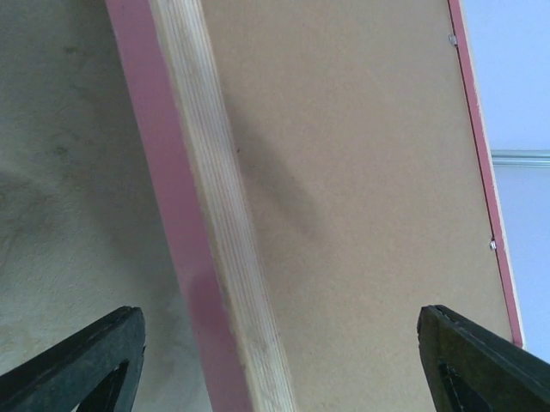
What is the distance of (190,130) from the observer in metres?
0.098

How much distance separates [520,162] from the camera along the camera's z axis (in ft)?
2.533

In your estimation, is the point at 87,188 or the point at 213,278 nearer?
the point at 213,278

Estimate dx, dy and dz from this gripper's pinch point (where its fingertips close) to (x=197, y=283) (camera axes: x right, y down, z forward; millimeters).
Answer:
(-25, -10, 7)

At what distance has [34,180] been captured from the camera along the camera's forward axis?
0.110m

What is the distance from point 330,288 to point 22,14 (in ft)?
0.498

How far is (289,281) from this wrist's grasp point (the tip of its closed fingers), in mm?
44

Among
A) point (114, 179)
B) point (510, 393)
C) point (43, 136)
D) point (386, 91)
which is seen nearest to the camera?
point (510, 393)

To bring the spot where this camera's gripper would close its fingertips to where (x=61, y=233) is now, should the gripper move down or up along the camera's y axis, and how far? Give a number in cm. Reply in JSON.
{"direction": "up", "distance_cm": 2.4}

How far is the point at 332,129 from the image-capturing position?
0.173 metres

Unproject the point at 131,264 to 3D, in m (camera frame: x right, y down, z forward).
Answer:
(-0.064, 0.026, 0.148)

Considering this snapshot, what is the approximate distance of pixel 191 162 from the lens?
0.097 m

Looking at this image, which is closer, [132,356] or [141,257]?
[132,356]

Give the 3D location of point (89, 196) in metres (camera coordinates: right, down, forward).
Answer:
(-0.072, -0.004, 0.129)

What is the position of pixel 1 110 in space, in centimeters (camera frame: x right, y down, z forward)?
(-8.2, -2.9, 9.9)

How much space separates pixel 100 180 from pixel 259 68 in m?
0.081

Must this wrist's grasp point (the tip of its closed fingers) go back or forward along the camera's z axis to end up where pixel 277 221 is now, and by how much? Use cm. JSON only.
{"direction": "forward", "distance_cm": 4.5}

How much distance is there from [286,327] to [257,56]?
11.4 cm

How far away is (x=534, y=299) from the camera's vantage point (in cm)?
67.4

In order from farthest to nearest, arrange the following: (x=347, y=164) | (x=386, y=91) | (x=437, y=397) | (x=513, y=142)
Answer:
(x=513, y=142)
(x=386, y=91)
(x=347, y=164)
(x=437, y=397)

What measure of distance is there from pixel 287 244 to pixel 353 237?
47mm

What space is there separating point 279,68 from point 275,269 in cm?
9.0

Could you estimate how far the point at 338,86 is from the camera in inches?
7.09

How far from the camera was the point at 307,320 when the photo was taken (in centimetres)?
14.3

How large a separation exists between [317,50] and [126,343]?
0.156 meters

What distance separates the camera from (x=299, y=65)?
162 mm

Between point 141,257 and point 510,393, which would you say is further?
point 141,257
